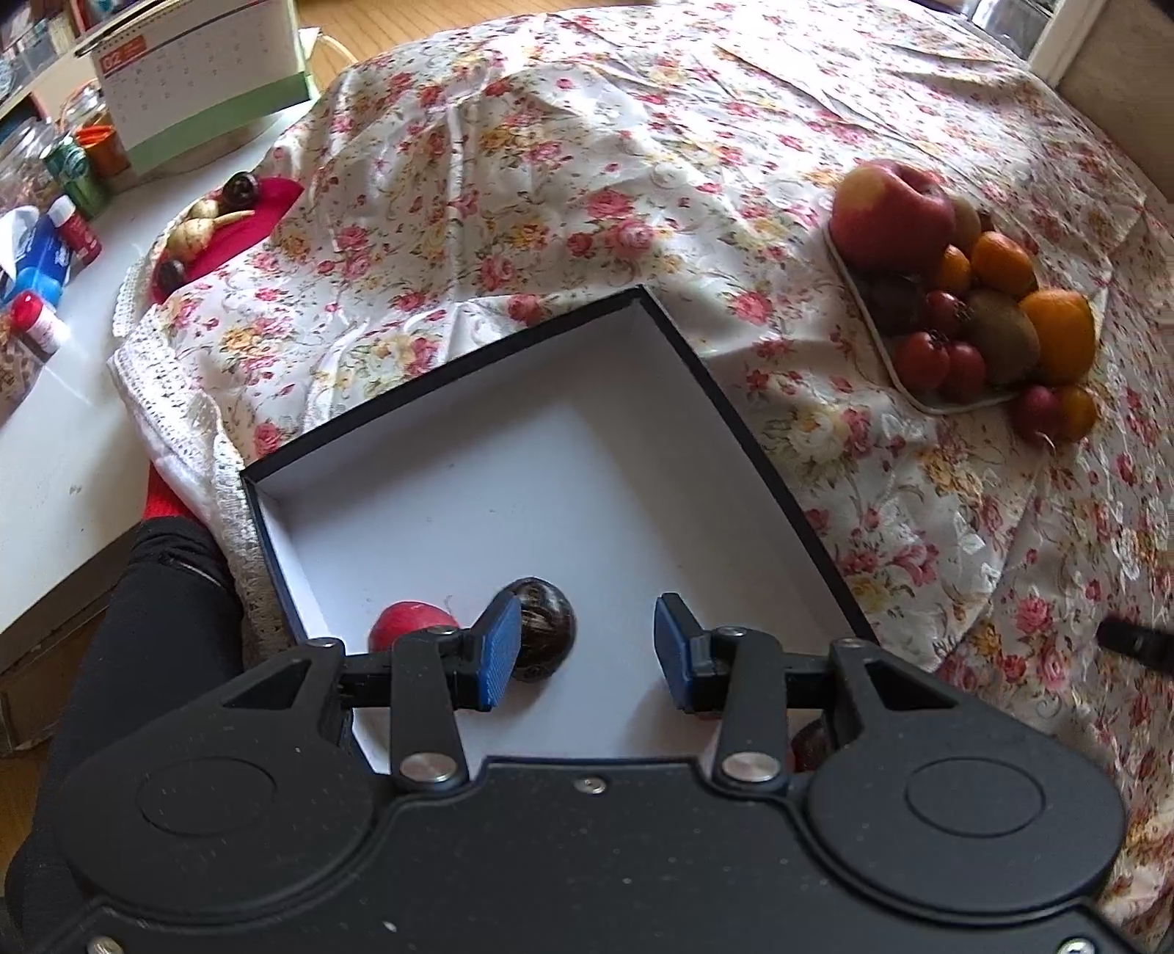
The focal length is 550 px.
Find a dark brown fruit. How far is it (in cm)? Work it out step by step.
Position in the image: (547, 624)
Edge pixels: (544, 580), (544, 679)
Size in pixels = 679 - 580 = 99 px
Physical size ≈ 4.3 cm
Depth = focal length × physical size / size in pixels = 550 × 4.3 / 99 = 23.9 cm
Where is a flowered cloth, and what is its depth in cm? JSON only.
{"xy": [587, 161], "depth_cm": 31.2}
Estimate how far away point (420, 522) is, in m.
0.25
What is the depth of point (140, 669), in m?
0.15
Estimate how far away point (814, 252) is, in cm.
28.1
